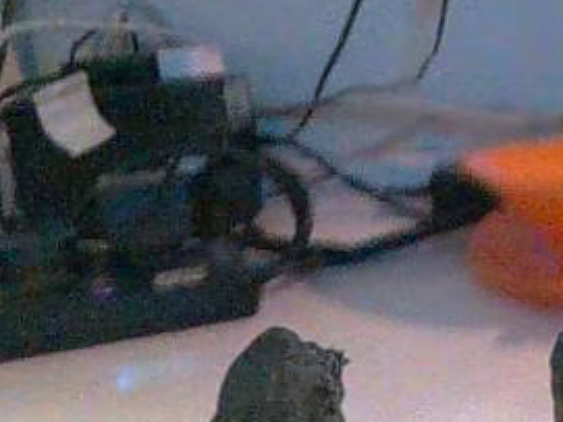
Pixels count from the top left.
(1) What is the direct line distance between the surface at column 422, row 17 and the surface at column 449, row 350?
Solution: roughly 33.2 centimetres
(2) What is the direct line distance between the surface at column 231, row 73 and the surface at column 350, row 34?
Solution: roughly 10.2 centimetres
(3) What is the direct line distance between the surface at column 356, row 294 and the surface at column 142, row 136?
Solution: roughly 22.4 centimetres
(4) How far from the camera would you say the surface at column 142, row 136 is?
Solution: Close to 58.7 centimetres.
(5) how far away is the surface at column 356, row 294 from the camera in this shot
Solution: I'd say 43.0 centimetres.
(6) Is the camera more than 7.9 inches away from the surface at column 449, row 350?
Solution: yes
